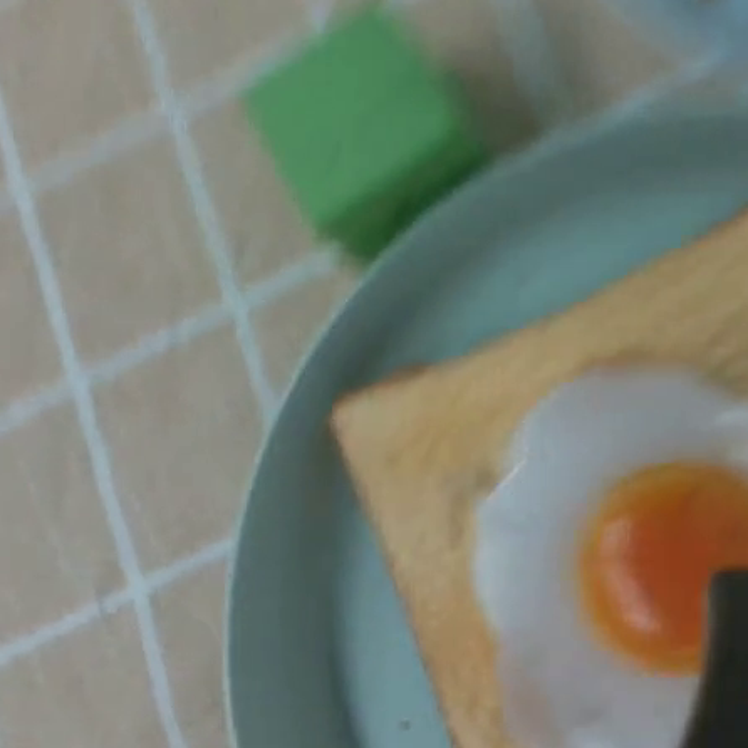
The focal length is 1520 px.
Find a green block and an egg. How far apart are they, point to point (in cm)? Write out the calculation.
Green block: pixel (354, 109), depth ~ 29.8 cm
Egg: pixel (668, 487), depth ~ 27.6 cm
Offset across the image ~ 9.3 cm
Depth offset = 29.8 - 27.6 = 2.2 cm
Total distance = sqrt(offset across the image**2 + depth offset**2) = sqrt(9.3**2 + 2.2**2) = 9.6 cm
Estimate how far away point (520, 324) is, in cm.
31.3
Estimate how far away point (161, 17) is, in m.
0.355
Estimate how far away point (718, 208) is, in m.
0.304
